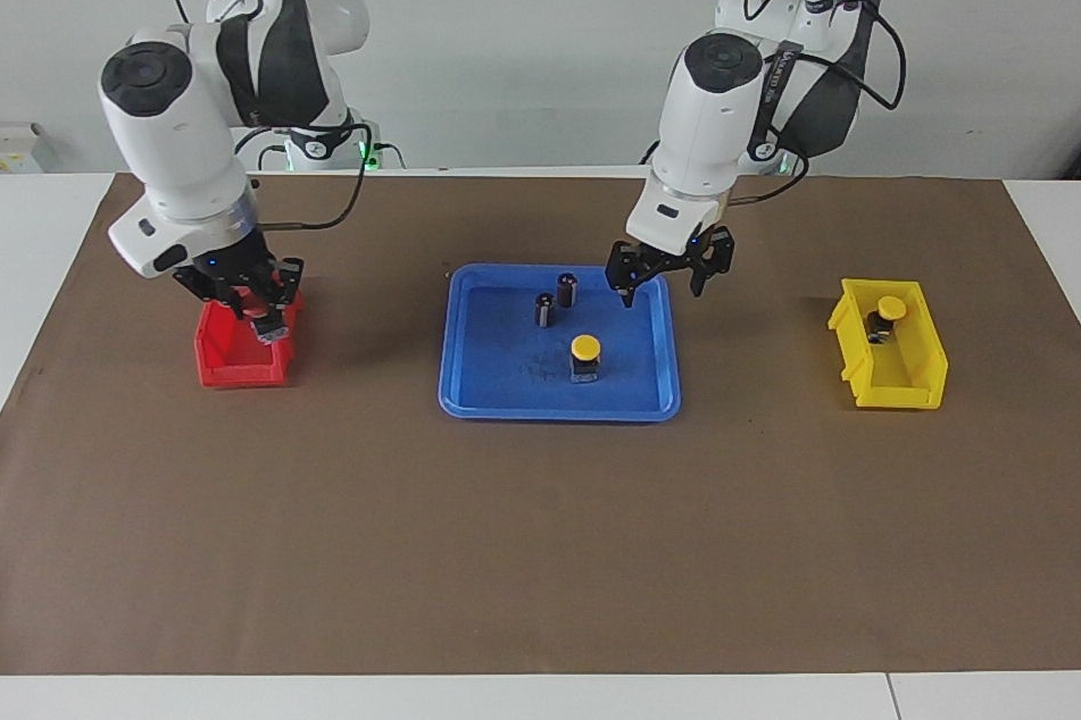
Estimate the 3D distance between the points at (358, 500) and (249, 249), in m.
0.36
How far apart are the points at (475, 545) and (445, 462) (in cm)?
11.9
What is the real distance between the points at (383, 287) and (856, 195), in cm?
82.5
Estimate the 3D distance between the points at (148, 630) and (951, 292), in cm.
121.6
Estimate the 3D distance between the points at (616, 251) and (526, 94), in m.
1.17
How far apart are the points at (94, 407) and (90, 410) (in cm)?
0.7
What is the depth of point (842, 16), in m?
0.69
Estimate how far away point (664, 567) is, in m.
0.86
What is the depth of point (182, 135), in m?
0.56
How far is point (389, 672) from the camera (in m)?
0.78
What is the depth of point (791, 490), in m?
0.91
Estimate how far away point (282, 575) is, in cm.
83.9
